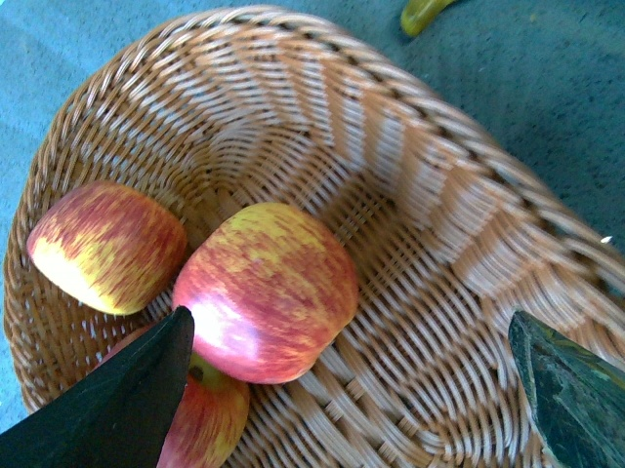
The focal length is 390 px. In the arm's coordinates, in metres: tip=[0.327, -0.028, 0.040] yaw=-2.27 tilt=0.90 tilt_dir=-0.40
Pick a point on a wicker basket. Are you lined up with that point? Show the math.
Wicker basket: pixel (232, 109)
Where the gripper would land if lowered vertically: (391, 344)
Offset right in the picture ≈ -0.085 m
Offset up in the picture ≈ 0.136 m
Picture right, in the arm's axes = (cos(yaw), sin(yaw)) = (cos(-2.27), sin(-2.27)) = (-0.644, -0.765)
Picture up, in the arm's axes = (-sin(yaw), cos(yaw)) = (0.765, -0.644)
Move = offset right × picture right + offset up × picture up = -0.085 × (-0.644, -0.765) + 0.136 × (0.765, -0.644) = (0.159, -0.023) m
Target = tip + move = (0.327, -0.028) + (0.159, -0.023) = (0.486, -0.051) m
Distance to move = √(0.159² + (-0.023)²) = 0.161 m
Lined up (within 0.02 m)? 0.161 ≥ 0.02, so no
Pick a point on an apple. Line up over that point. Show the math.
Apple: pixel (268, 288)
Where the gripper would land if lowered vertically: (391, 344)
Offset right in the picture ≈ -0.035 m
Offset up in the picture ≈ 0.016 m
Picture right, in the arm's axes = (cos(yaw), sin(yaw)) = (cos(-2.27), sin(-2.27)) = (-0.644, -0.765)
Picture up, in the arm's axes = (-sin(yaw), cos(yaw)) = (0.765, -0.644)
Move = offset right × picture right + offset up × picture up = -0.035 × (-0.644, -0.765) + 0.016 × (0.765, -0.644) = (0.035, 0.016) m
Target = tip + move = (0.327, -0.028) + (0.035, 0.016) = (0.362, -0.012) m
Distance to move = √(0.035² + 0.016²) = 0.038 m
Already lined up (within 0.02 m)? 0.038 ≥ 0.02, so no
